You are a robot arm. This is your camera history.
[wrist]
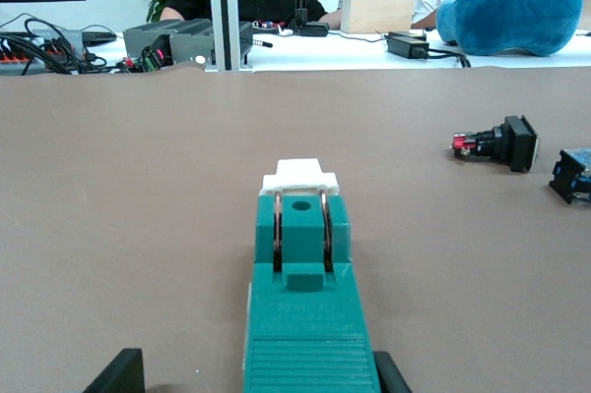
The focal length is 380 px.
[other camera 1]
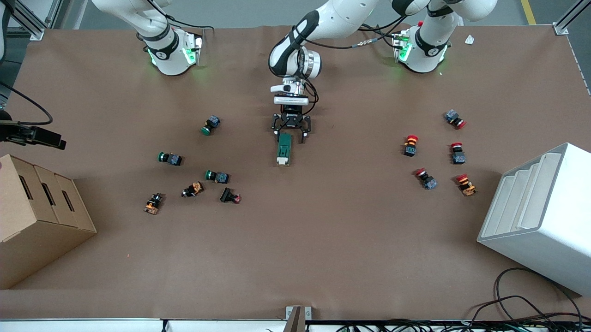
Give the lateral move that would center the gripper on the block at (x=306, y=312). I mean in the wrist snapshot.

right 2.1 cm

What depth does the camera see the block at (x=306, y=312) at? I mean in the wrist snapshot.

approx. 14.2 cm

